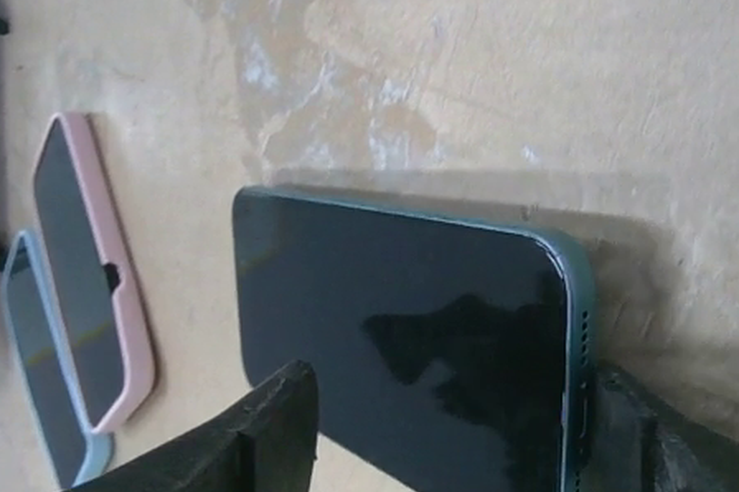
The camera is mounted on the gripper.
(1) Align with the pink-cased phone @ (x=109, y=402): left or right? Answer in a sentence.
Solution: With respect to the fingers, the pink-cased phone @ (x=109, y=402) is located on the left.
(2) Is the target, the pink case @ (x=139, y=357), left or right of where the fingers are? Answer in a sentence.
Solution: Horizontally, the pink case @ (x=139, y=357) is offset from the gripper to the left.
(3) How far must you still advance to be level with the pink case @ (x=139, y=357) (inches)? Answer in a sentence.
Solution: Ignoring sideways offset, the pink case @ (x=139, y=357) is ahead of the fingertips along the approach axis by 3.7 inches.
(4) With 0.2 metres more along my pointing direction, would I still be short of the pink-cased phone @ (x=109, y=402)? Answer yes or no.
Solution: No
